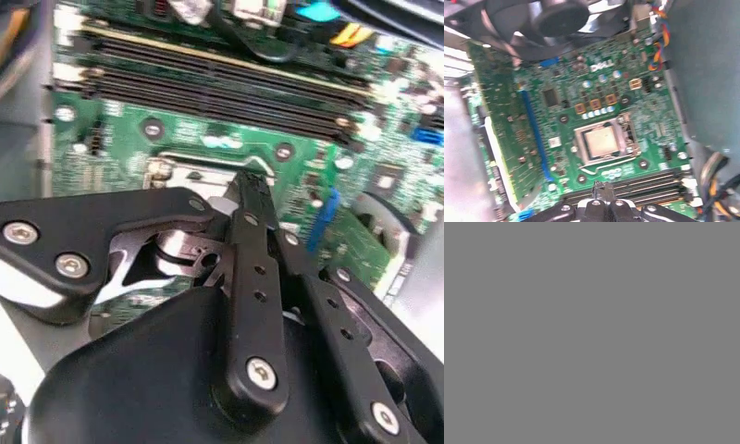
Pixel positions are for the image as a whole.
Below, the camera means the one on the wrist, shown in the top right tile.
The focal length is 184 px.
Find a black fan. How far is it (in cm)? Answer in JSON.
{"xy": [553, 16], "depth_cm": 10.5}
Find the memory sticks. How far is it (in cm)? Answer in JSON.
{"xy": [647, 183], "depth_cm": 20.5}
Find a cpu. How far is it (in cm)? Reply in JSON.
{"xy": [601, 141], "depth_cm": 20.9}
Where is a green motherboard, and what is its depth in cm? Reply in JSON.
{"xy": [638, 107], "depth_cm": 20.8}
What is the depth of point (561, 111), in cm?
22.1
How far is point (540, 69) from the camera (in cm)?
22.2
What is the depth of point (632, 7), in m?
0.12
